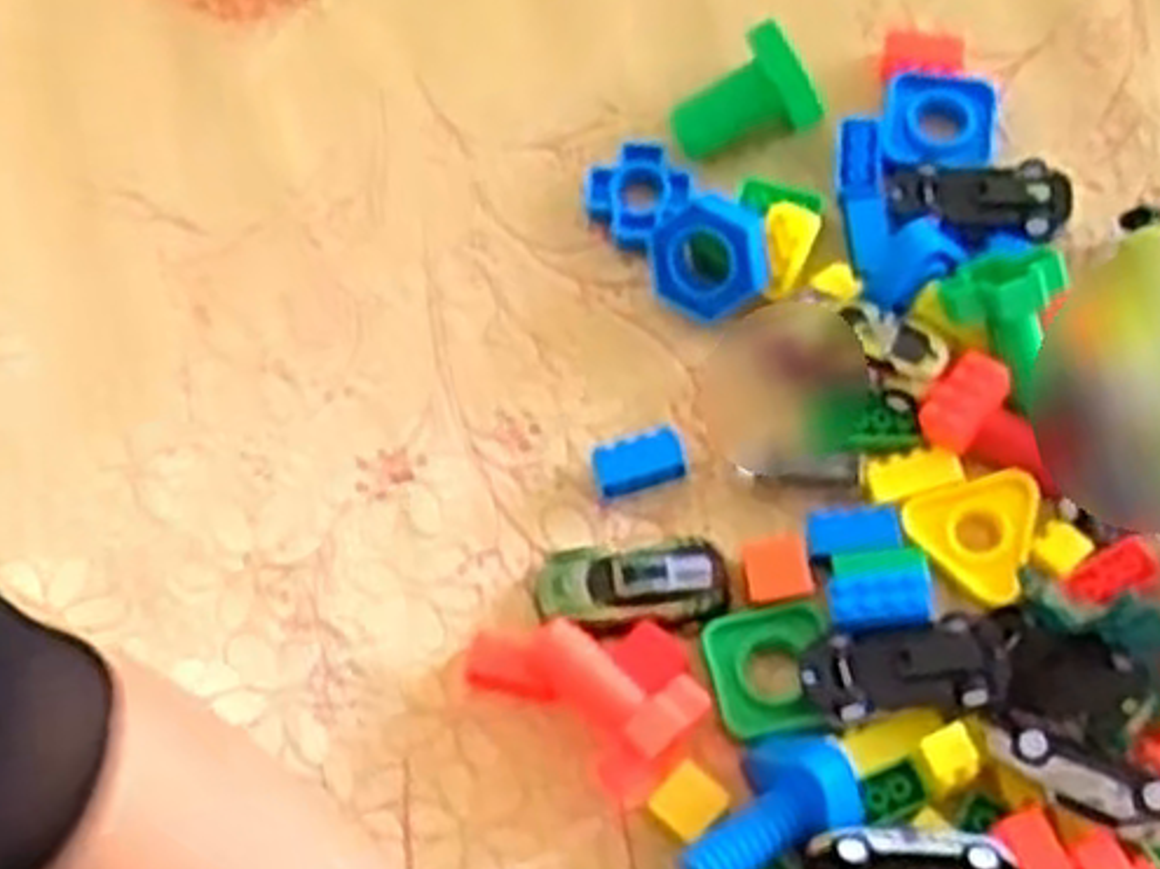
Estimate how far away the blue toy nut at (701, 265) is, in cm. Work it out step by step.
Endpoints: (709, 192), (709, 323)
True span: about 4.8 cm
Apparent span = 323 - 192 = 131 px
Focal length: about 1660 px
Distance = focal length * true span / apparent span = 1660 * 4.8 / 131 = 60.8 cm
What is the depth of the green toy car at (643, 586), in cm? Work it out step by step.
Endpoints: (532, 595), (730, 580)
True span: about 6.8 cm
Apparent span = sqrt((730 - 532)^2 + (595 - 580)^2) = 199 px
Distance = focal length * true span / apparent span = 1660 * 6.8 / 199 = 56.7 cm
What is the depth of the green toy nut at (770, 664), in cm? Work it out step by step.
Endpoints: (763, 607), (763, 740)
True span: about 4.4 cm
Apparent span = 740 - 607 = 133 px
Distance = focal length * true span / apparent span = 1660 * 4.4 / 133 = 54.9 cm
